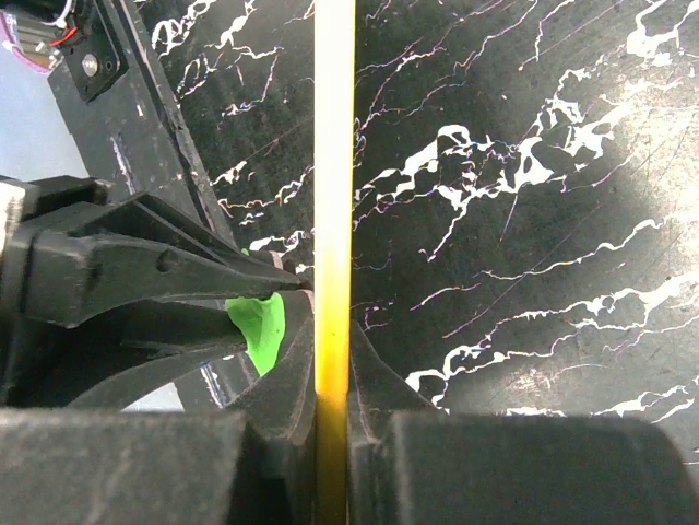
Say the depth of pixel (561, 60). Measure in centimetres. 27.0
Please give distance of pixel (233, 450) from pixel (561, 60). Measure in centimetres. 29.7
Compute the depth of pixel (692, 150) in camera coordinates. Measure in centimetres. 25.0
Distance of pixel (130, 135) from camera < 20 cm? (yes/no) No.
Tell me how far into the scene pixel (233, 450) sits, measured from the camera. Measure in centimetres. 3.5
